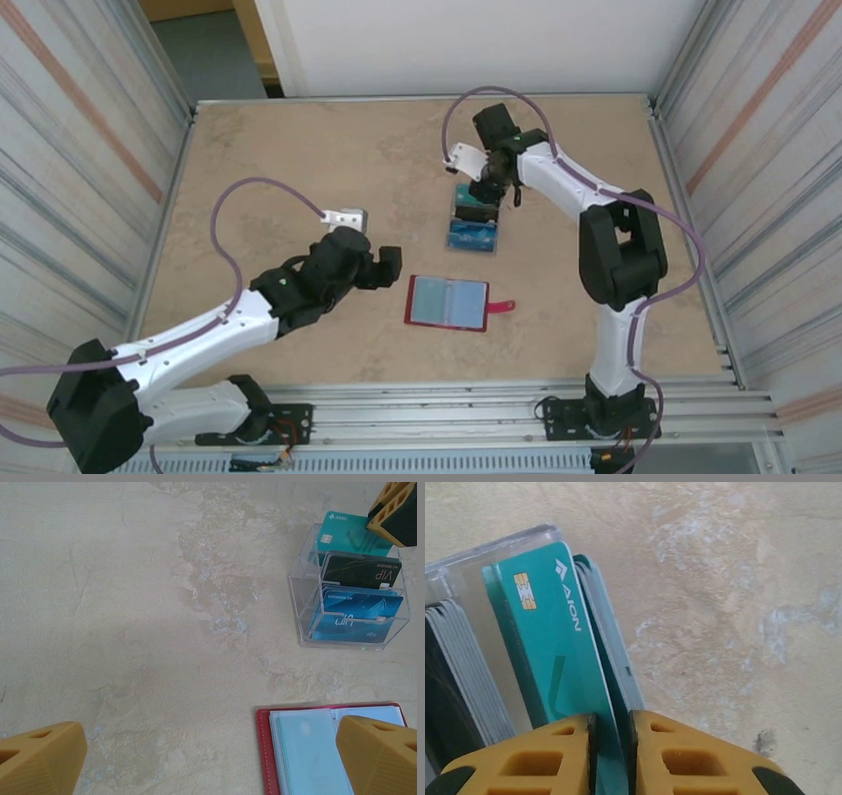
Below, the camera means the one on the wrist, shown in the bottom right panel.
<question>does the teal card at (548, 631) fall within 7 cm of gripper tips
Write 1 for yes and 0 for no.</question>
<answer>1</answer>
